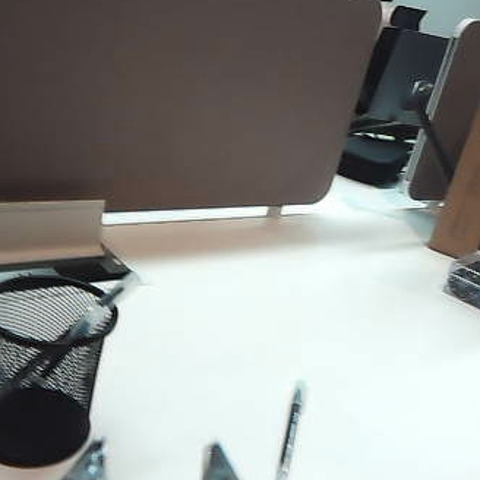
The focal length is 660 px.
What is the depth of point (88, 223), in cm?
76.9
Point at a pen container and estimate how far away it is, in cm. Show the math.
Position in the image: (30, 420)
Opposite edges: (34, 466), (50, 278)
Size in the image = sqrt((50 - 34)**2 + (466 - 278)**2) = 189 px
Physical size ~ 12.5 cm
Depth = focal length * physical size / size in the image = 660 * 12.5 / 189 = 43.7 cm
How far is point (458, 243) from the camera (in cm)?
100.7
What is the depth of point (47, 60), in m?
0.702
